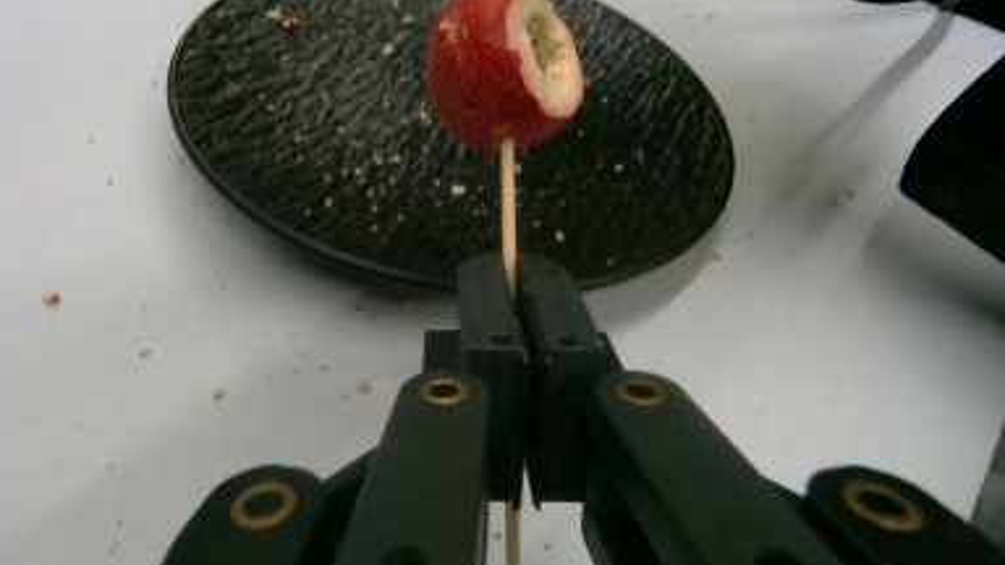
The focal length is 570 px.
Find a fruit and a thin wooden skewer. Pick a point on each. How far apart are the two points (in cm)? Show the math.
Fruit: pixel (506, 79), depth ≈ 9.1 cm
Thin wooden skewer: pixel (506, 145), depth ≈ 9.9 cm
Difference across the image ≈ 0.9 cm
Depth difference = 9.9 - 9.1 = 0.8 cm
Distance = sqrt(difference across the image^2 + depth difference^2) = sqrt(0.9^2 + 0.8^2) = 1.2 cm
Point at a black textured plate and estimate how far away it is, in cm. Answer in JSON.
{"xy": [304, 119], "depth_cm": 20.3}
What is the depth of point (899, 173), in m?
0.259
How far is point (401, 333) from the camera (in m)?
0.165
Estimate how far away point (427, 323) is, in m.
0.168
